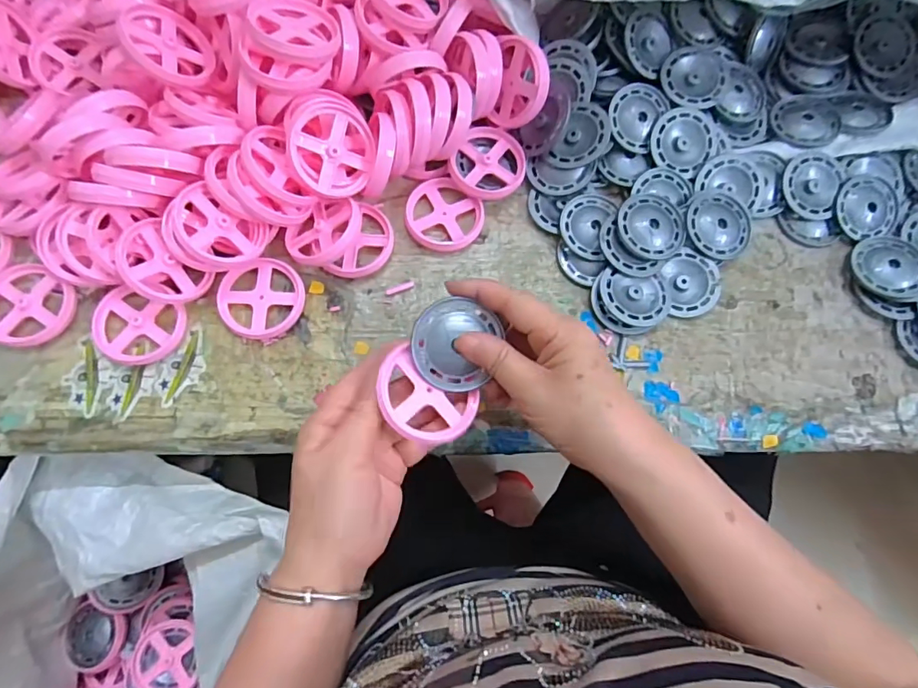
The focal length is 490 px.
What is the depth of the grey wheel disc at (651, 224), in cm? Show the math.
Edge pixels: (617, 227), (685, 227)
Actual span ≈ 5.5 cm
Apparent span = 685 - 617 = 68 px
Distance from the camera = focal length * actual span / apparent span = 490 * 5.5 / 68 = 39.6 cm
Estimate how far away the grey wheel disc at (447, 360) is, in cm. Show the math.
Edge pixels: (457, 296), (457, 392)
Actual span ≈ 6.0 cm
Apparent span = 392 - 296 = 96 px
Distance from the camera = focal length * actual span / apparent span = 490 * 6.0 / 96 = 30.6 cm
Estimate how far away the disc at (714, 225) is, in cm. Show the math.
Edge pixels: (718, 191), (718, 261)
Actual span ≈ 5.7 cm
Apparent span = 261 - 191 = 70 px
Distance from the camera = focal length * actual span / apparent span = 490 * 5.7 / 70 = 39.9 cm
